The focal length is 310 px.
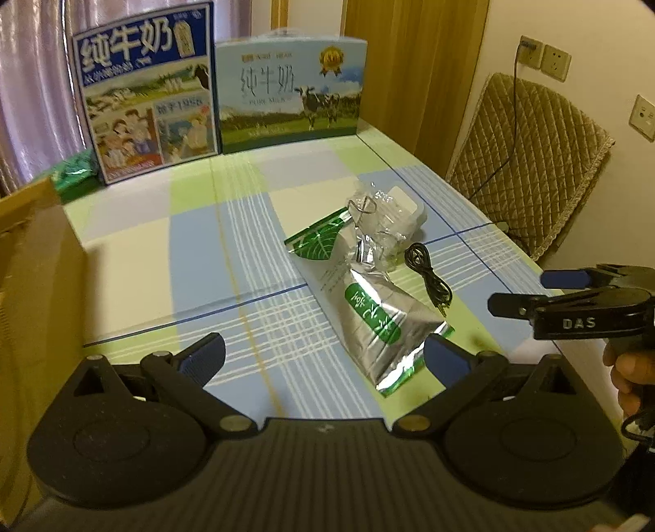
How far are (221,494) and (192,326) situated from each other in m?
0.261

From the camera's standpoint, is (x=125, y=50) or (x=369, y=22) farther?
(x=369, y=22)

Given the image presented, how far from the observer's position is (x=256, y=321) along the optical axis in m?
0.285

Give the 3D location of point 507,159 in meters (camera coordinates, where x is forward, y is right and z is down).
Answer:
(0.731, 0.524, -0.291)

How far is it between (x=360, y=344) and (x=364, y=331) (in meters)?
0.012

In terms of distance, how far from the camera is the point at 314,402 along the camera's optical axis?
234 mm

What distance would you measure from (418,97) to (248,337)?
31.78 inches

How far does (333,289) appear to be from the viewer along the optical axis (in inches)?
10.97

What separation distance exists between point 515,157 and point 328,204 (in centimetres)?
63.9

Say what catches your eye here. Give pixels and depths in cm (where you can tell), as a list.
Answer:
- silver foil pouch (371,315): 25.7 cm
- quilted chair (528,156): 66.7 cm
- bench (135,254): 32.9 cm
- brown cardboard box (37,262)

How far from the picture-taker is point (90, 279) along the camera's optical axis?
0.292m

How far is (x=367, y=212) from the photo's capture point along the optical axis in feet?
1.093

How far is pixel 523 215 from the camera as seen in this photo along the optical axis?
2.407 feet

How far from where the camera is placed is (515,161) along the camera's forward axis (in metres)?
0.711

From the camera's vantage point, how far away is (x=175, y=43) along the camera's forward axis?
0.327 metres

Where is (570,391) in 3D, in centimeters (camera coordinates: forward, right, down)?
(6.2, 7.3, 3.9)

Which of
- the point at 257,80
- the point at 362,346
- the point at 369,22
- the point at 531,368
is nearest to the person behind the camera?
the point at 531,368
